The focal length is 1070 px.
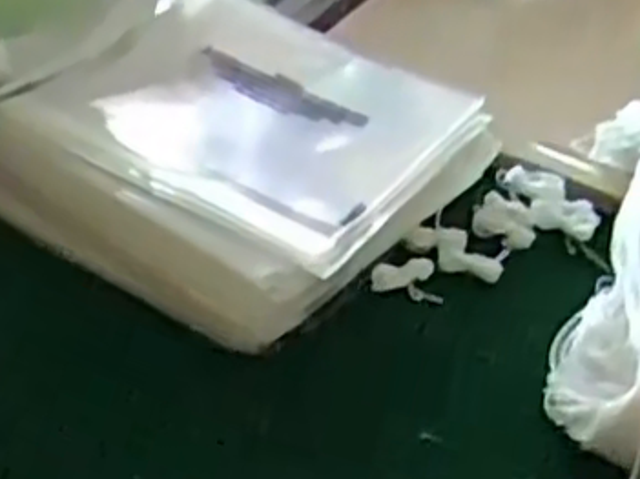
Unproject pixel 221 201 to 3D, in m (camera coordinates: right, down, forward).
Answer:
(-0.049, -0.019, 0.532)

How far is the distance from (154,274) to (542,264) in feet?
0.711

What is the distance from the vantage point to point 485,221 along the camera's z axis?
61.8cm

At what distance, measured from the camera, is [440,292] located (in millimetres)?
568

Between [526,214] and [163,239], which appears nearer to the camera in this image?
[163,239]

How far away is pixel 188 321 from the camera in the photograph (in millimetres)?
522

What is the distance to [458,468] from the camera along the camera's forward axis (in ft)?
1.597

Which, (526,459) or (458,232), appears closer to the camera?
(526,459)

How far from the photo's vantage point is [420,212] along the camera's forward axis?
642mm

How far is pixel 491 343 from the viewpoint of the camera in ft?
1.752

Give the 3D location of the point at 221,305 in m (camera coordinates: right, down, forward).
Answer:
(-0.047, 0.031, 0.512)

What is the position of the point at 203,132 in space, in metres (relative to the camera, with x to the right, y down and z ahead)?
(-0.063, -0.058, 0.568)

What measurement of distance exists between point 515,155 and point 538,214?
1.98 inches

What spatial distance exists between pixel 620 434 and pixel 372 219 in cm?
15.9

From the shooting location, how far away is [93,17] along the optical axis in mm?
647

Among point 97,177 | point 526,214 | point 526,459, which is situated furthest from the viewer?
point 526,214

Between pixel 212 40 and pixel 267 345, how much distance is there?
0.242 meters

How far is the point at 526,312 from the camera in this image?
56.4 cm

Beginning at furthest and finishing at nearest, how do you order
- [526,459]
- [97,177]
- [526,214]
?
[526,214] > [97,177] > [526,459]

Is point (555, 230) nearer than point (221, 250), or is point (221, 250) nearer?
point (221, 250)

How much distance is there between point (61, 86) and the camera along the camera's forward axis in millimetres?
605

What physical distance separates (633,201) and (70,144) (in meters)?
0.305

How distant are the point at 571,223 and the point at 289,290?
208 millimetres
